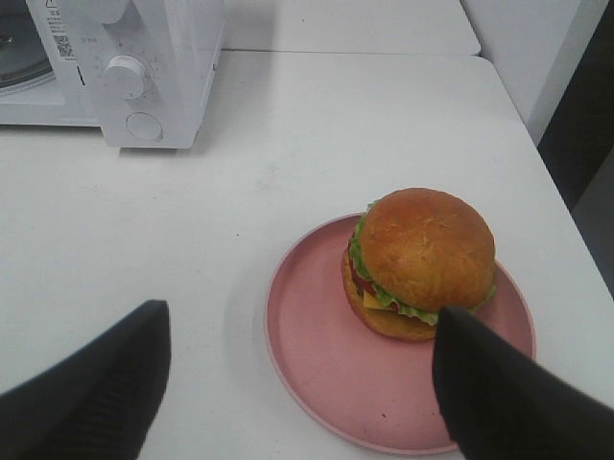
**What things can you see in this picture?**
A burger on a pink plate, a white tabletop, part of a grey appliance with dials, and two dark blurry gripper fingers.

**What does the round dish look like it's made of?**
Smooth plastic, by the look of it

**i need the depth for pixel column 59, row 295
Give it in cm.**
About 40.4 cm

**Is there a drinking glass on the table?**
No, there isn't one.

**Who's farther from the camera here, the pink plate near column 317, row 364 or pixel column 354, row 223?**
Pixel column 354, row 223

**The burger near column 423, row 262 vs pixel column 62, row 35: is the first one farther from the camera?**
Nope

